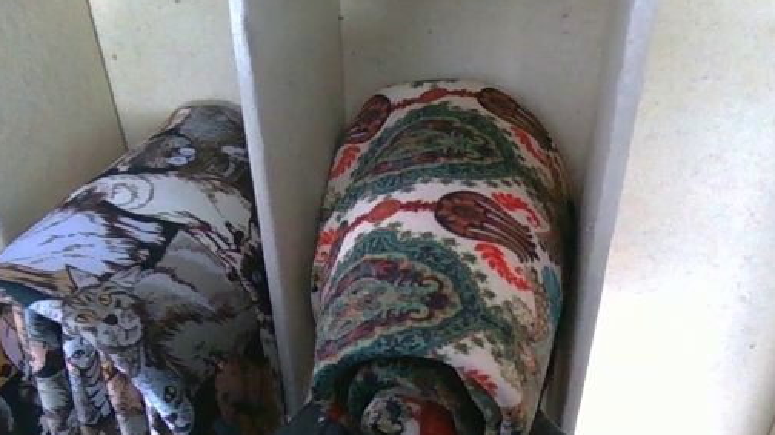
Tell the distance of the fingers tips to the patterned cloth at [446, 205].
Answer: Approx. 2.0 inches
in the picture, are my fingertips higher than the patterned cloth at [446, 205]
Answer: No
